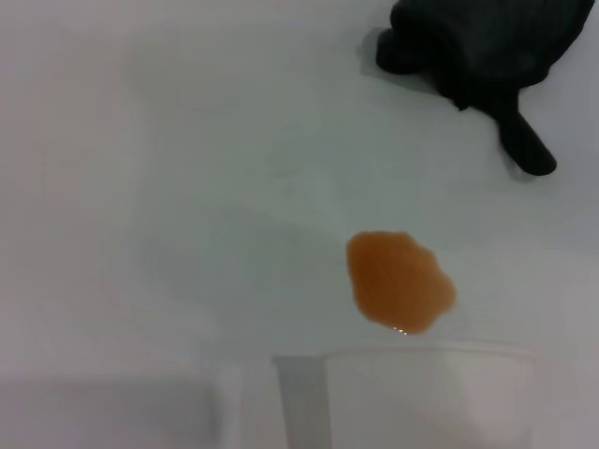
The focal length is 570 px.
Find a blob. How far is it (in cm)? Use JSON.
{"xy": [400, 282], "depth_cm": 25.0}
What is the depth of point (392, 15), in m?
0.283
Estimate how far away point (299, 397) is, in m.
0.222
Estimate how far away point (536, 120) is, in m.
0.304
